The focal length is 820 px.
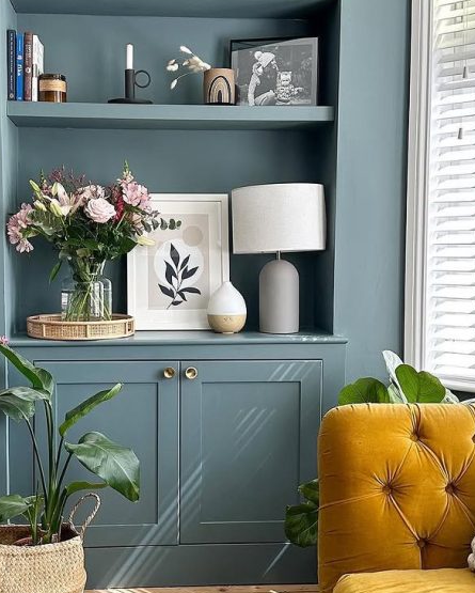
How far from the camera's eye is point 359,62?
117 inches

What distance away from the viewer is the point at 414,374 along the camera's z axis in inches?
104

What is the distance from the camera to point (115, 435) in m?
2.87

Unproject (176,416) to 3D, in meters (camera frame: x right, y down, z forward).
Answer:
(-0.22, 0.42, 2.89)

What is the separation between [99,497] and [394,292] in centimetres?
129

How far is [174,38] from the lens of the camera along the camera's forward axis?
10.5 ft

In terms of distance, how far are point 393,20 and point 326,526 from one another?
6.08 feet

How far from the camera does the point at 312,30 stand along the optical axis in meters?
3.26

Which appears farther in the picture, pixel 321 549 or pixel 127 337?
pixel 127 337

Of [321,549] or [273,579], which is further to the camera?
[273,579]

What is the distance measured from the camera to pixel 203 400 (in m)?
2.90

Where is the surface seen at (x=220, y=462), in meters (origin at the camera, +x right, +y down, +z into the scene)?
(-0.06, 0.59, 2.92)

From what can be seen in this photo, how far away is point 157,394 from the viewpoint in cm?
287

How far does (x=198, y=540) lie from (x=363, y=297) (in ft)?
3.47

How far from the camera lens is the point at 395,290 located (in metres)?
3.03

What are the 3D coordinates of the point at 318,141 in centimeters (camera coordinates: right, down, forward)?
(31, -60, 325)

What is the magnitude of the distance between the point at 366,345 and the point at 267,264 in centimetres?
48

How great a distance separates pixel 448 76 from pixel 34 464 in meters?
2.00

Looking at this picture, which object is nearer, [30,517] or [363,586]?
[363,586]

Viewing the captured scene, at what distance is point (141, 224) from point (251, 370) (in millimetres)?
641

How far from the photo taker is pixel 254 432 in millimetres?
2931
